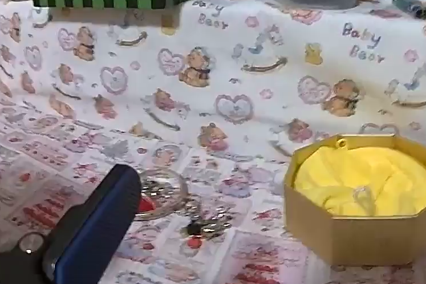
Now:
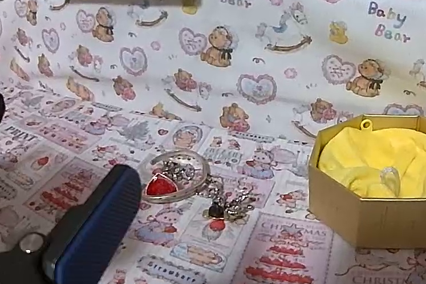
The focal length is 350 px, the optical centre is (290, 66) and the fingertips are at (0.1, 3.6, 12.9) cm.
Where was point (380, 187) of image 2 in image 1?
[352, 206]
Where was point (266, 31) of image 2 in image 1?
[242, 52]
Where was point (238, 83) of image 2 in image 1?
[215, 103]
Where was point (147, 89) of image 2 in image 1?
[128, 109]
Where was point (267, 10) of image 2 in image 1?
[244, 32]
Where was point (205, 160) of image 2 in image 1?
[183, 179]
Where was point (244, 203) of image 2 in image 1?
[221, 221]
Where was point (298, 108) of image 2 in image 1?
[275, 128]
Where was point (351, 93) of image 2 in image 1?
[327, 113]
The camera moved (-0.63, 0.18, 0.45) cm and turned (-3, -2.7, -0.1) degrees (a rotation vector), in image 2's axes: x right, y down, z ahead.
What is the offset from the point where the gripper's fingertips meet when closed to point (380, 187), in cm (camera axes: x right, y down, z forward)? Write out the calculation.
Match in image 1: (352, 206)
Lens distortion: too large to triangulate
Depth ≈ 19.2 cm
Right of the camera ≈ 5.3 cm
Down from the camera ≈ 7.1 cm
From the fingertips = (right, down, depth) − fingertips = (5.3, 7.1, 19.2) − (0.1, 3.6, 12.9) = (5.2, 3.5, 6.3) cm
Is that point where the fingertips would close? no
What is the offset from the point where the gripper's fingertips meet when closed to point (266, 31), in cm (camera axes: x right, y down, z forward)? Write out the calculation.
Match in image 1: (242, 52)
Lens distortion: small
Corrected for the turn = (242, 52) rotated by (3, 2.7, 0.1) degrees = (259, 34)
Shift in x = 259 − 266 = -7 px, too small to triangulate
Depth ≈ 29.1 cm
Right of the camera = (x − centre x) × depth / focal length = (266 − 290) × 29.1 / 350 = -2.0 cm
Down from the camera = (y − centre y) × depth / focal length = (31 − 66) × 29.1 / 350 = -2.9 cm
From the fingertips = (right, down, depth) − fingertips = (-2.0, -2.9, 29.1) − (0.1, 3.6, 12.9) = (-2.1, -6.5, 16.2) cm
Is that point where the fingertips would close? no
